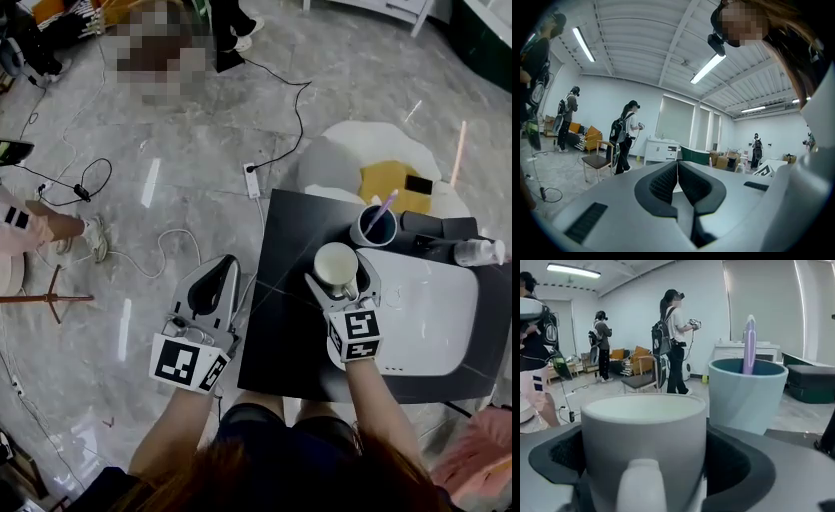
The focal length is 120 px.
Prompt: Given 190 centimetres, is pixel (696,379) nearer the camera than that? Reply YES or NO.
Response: NO

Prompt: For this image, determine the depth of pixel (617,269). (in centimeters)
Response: 186

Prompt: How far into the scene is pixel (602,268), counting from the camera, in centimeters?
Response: 188

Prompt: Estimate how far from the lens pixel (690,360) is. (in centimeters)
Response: 305

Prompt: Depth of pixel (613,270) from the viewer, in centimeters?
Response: 214

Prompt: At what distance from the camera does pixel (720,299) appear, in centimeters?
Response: 226

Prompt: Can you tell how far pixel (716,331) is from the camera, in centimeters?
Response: 257

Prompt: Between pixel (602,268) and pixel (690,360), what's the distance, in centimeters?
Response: 358

